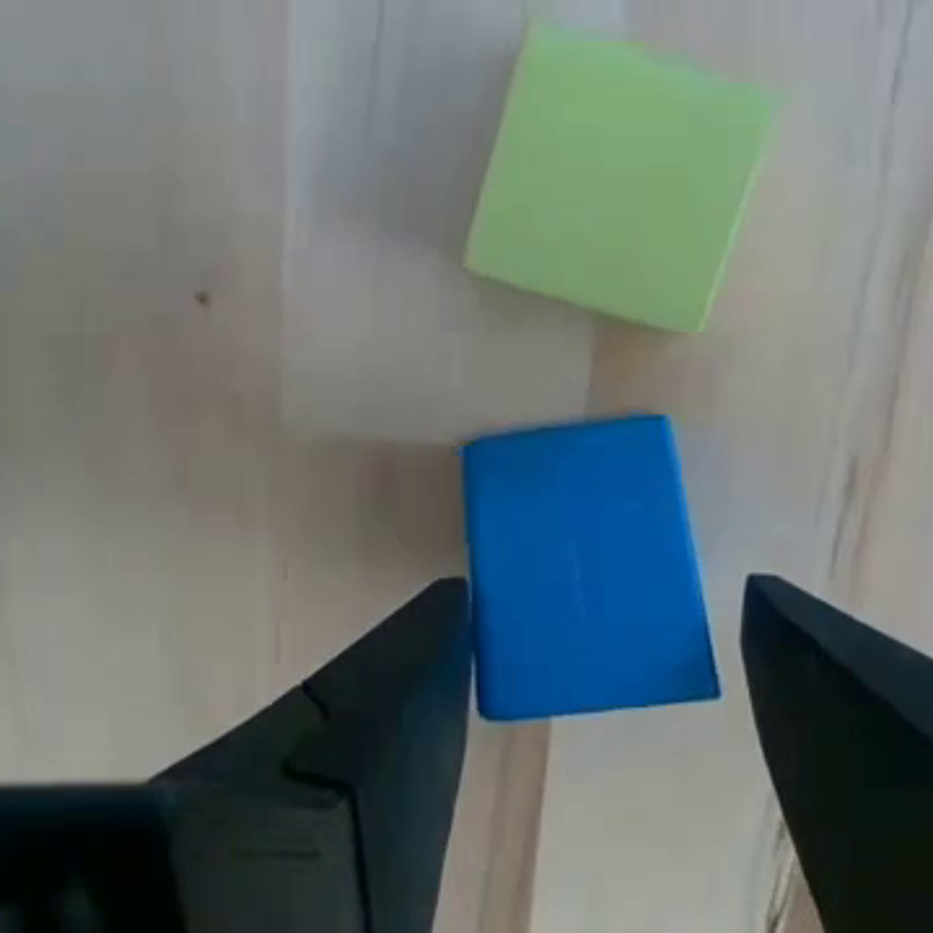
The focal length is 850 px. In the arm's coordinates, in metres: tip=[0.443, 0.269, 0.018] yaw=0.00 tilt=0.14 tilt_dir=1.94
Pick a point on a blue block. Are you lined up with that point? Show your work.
Blue block: at (581, 563)
Spot straight below the gripper: (619, 610)
Gap right in the image ≈ -0.005 m
Gap up in the image ≈ 0.007 m
Image right, in the arm's axes = (cos(yaw), sin(yaw)) = (cos(0.00), sin(0.00)) = (1.000, 0.000)
Image up, in the arm's axes = (-sin(yaw), cos(yaw)) = (0.000, 1.000)
Move = gap right × image right + gap up × image up = -0.005 × (1.000, 0.000) + 0.007 × (0.000, 1.000) = (-0.005, 0.007) m
New position = tip + move = (0.443, 0.269) + (-0.005, 0.007) = (0.438, 0.276) m
Distance to move = √((-0.005)² + 0.007²) = 0.009 m
Lined up (within 0.02 m)? 0.009 < 0.02, so yes
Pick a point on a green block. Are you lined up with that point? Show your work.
Green block: at (623, 180)
Spot straight below the gripper: (619, 610)
Gap right in the image ≈ 0.000 m
Gap up in the image ≈ 0.054 m
Image right, in the arm's axes = (cos(yaw), sin(yaw)) = (cos(0.00), sin(0.00)) = (1.000, 0.000)
Image up, in the arm's axes = (-sin(yaw), cos(yaw)) = (0.000, 1.000)
Move = gap right × image right + gap up × image up = 0.000 × (1.000, 0.000) + 0.054 × (0.000, 1.000) = (0.000, 0.054) m
New position = tip + move = (0.443, 0.269) + (0.000, 0.054) = (0.443, 0.323) m
Distance to move = √(0.000² + 0.054²) = 0.054 m
Lined up (within 0.02 m)? 0.054 ≥ 0.02, so no
